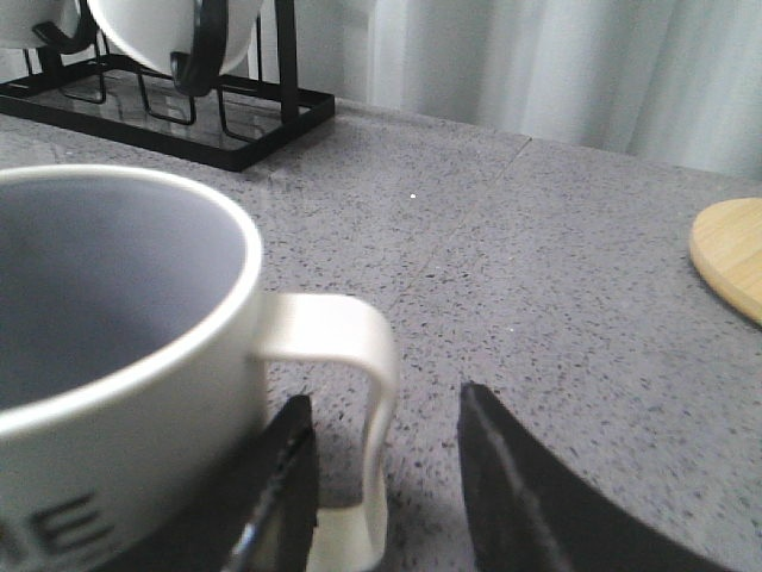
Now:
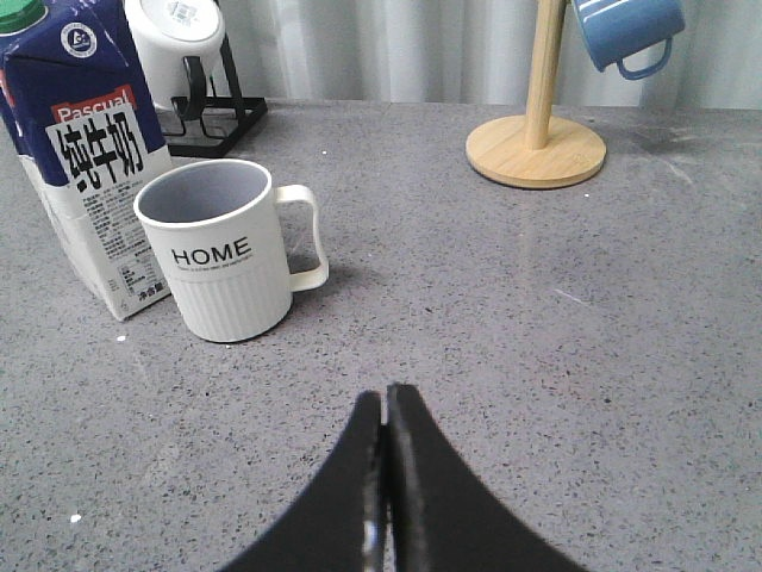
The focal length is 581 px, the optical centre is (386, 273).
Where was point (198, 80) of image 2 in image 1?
[213, 23]
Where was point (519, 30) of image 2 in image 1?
out of view
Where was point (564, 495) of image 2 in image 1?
out of view
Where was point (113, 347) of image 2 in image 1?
out of view
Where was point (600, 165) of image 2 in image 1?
out of view
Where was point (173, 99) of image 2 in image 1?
[173, 55]
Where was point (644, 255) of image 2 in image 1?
out of view
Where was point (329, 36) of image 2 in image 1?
[454, 19]
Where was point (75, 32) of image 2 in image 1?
out of view
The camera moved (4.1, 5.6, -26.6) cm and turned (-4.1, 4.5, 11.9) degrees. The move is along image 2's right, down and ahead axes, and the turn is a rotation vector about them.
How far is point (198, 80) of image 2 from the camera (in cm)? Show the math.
In image 1: (213, 23)
Lens distortion: small
Without the rotation = (213, 23) rotated by (4.1, -4.5, -11.9) degrees = (100, 13)
Parallax in x = 100 - 198 = -98 px
Pixels from centre = 100 - 386 = -286 px
Depth = (focal length * move right - pixels from centre * move ahead) / parallax = (581 * 4.1 - (-286) * (-26.6)) / (-98) = (2382.1 - 7607.6) / (-98) = -5225.5 / (-98) = 53.3 cm
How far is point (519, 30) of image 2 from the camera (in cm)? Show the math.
In image 1: out of view, so can't triangulate
Depth ≈ 63.0 cm
